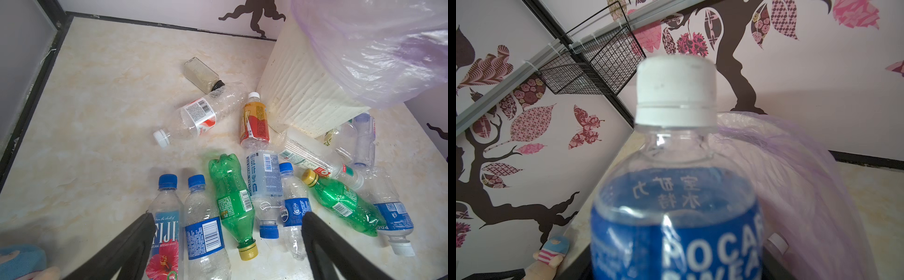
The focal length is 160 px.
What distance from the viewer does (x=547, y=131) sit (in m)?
0.586

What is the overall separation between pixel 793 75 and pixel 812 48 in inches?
2.28

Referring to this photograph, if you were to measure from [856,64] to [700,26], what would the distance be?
305 mm

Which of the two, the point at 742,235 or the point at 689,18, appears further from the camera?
the point at 689,18

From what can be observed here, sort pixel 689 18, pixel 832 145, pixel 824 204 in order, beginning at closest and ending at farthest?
pixel 824 204 < pixel 689 18 < pixel 832 145

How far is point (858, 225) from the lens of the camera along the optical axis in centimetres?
11.9

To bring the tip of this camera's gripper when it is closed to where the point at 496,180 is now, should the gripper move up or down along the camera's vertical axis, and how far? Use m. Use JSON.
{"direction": "down", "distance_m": 0.086}

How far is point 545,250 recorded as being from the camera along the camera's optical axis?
1.693 ft

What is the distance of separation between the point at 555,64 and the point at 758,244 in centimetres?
72.6

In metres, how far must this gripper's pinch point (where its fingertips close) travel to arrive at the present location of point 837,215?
0.141

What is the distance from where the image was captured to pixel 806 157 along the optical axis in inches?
6.26

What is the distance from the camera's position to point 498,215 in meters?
0.516

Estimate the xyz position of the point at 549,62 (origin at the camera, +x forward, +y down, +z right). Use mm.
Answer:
(543, -232, -434)

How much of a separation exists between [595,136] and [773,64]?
715 millimetres

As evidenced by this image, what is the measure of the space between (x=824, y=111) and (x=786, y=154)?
0.302 metres

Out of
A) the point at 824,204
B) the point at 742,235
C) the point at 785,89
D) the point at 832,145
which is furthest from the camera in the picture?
the point at 832,145

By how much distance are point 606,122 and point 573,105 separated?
158mm

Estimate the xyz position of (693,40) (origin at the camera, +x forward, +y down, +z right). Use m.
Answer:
(0.387, -0.216, 0.046)

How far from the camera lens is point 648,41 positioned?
0.448 metres

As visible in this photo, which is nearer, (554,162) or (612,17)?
(612,17)

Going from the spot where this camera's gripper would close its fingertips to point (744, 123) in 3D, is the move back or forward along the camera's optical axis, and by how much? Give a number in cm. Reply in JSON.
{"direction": "forward", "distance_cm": 12.4}

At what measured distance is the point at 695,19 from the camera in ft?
1.147

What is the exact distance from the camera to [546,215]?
621 mm

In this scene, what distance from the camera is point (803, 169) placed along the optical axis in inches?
6.62

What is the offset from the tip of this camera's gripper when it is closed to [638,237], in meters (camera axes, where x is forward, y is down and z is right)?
(-0.045, -0.020, -0.012)

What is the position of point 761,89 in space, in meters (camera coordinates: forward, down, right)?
(0.408, -0.109, 0.226)

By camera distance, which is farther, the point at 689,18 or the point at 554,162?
the point at 554,162
